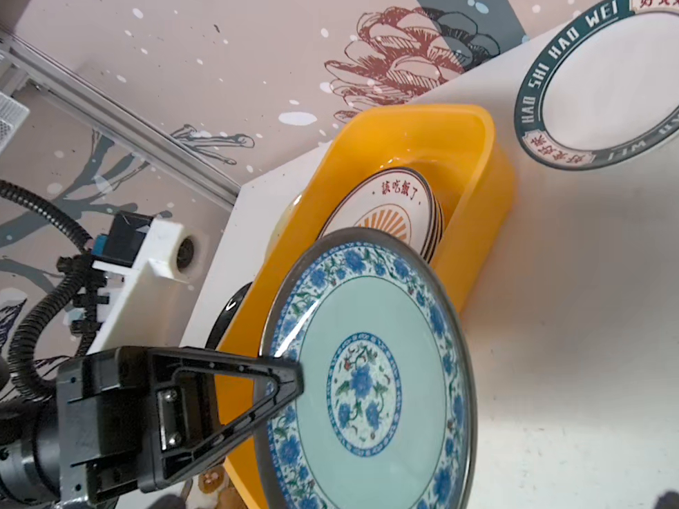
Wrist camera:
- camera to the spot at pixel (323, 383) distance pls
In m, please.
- 0.252 m.
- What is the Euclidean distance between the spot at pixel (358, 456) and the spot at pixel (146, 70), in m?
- 0.693 m.
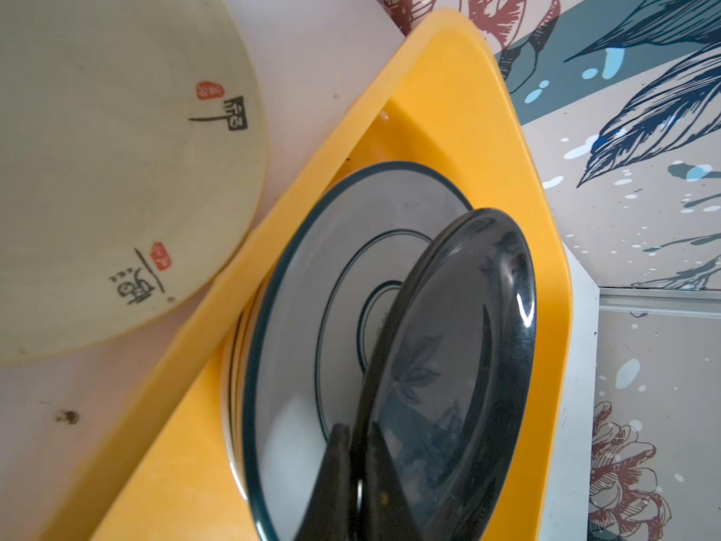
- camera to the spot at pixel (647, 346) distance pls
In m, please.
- 0.632 m.
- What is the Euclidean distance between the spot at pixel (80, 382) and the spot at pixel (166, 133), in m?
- 0.092 m.
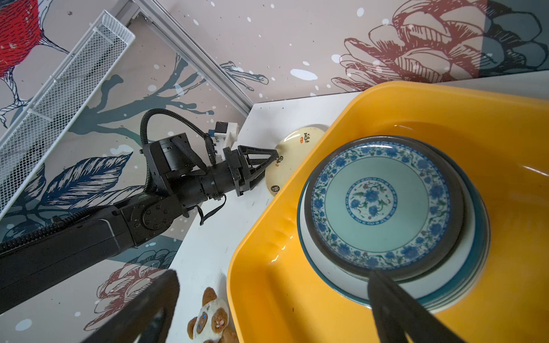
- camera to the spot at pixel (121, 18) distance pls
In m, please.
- 0.412 m.
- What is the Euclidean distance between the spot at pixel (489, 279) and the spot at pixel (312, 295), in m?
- 0.182 m.
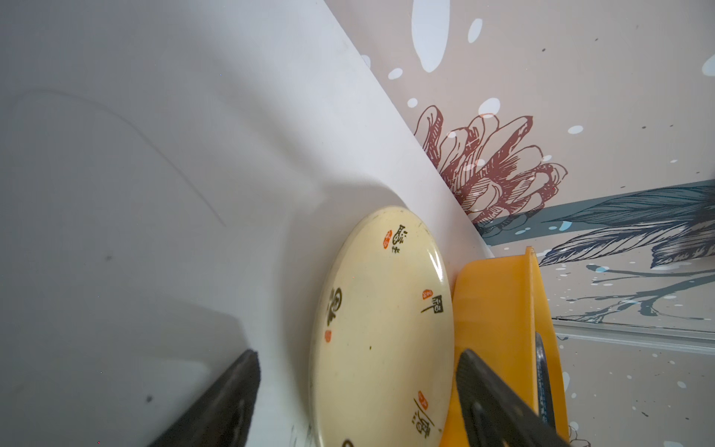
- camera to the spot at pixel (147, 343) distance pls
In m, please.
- 0.075 m.
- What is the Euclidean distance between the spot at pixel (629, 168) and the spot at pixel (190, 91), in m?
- 0.381 m.
